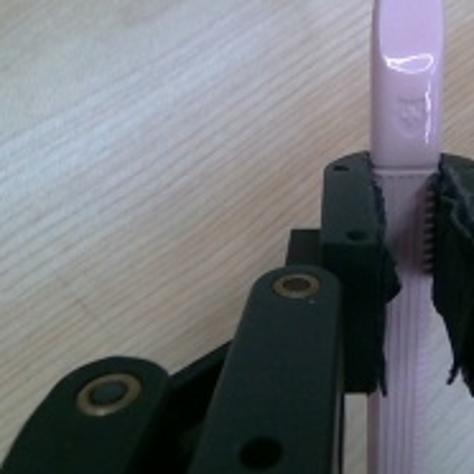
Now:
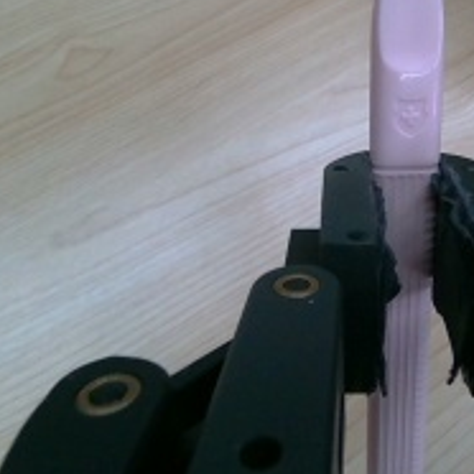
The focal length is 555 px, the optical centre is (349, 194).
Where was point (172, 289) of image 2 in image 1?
[270, 71]
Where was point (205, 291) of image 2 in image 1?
[308, 73]
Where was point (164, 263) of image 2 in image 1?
[257, 41]
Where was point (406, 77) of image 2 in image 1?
moved
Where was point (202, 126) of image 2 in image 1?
out of view
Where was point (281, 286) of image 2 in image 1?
on the gripper
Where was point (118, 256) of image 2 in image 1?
[202, 34]
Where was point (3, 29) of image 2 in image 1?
out of view
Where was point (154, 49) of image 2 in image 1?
out of view
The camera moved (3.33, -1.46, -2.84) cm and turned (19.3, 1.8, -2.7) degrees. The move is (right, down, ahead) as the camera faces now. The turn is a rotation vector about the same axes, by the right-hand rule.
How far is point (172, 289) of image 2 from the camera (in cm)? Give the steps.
Same point in image 1: (270, 71)
Lens distortion: small
With the camera's turn undone = (270, 71) rotated by (-19.3, -1.8, 2.7) degrees = (255, 256)
Disparity in x = 255 - 172 = 83 px
Pixels from centre = 255 - 349 = -94 px
Depth = (focal length · move right - pixels from centre · move ahead) / disparity = (555 · 3.33 - (-94) · (-2.84)) / 83 = (1848.15 - 266.96) / 83 = 1581.19 / 83 = 19.1 cm
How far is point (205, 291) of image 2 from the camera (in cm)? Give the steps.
Same point in image 1: (308, 73)
Lens distortion: small
With the camera's turn undone = (308, 73) rotated by (-19.3, -1.8, 2.7) degrees = (292, 260)
Disparity in x = 292 - 205 = 87 px
Pixels from centre = 292 - 349 = -57 px
Depth = (focal length · move right - pixels from centre · move ahead) / disparity = (555 · 3.33 - (-57) · (-2.84)) / 87 = (1848.15 - 161.88) / 87 = 1686.27 / 87 = 19.4 cm
